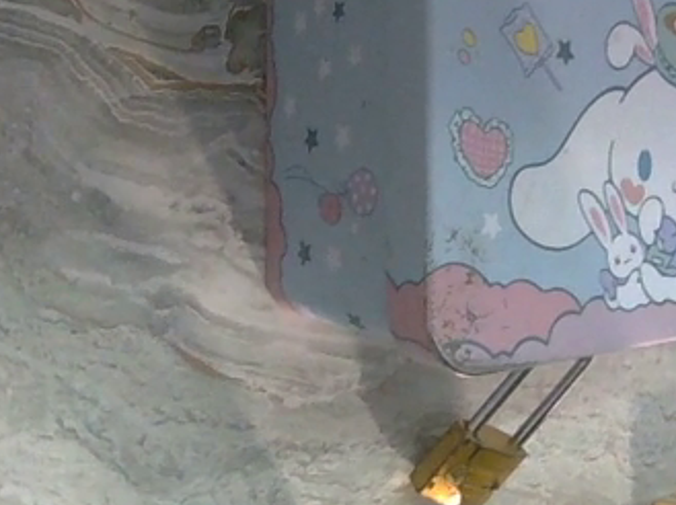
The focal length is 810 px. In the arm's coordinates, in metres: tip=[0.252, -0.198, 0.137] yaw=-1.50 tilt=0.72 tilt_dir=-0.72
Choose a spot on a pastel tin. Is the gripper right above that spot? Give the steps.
Pastel tin: at (555, 68)
Going straight down, the gripper lands at: (24, 331)
Gap right in the picture ≈ 0.102 m
Gap up in the picture ≈ 0.063 m
Picture right, in the arm's axes = (cos(yaw), sin(yaw)) = (cos(-1.50), sin(-1.50)) = (0.071, -0.997)
Picture up, in the arm's axes = (-sin(yaw), cos(yaw)) = (0.997, 0.071)
Move = gap right · picture right + gap up · picture up = 0.102 · (0.071, -0.997) + 0.063 · (0.997, 0.071) = (0.070, -0.097) m
New position = tip + move = (0.252, -0.198) + (0.070, -0.097) = (0.322, -0.295) m
Distance to move = √(0.070² + (-0.097)²) = 0.120 m
Lined up (within 0.02 m)? 0.120 ≥ 0.02, so no
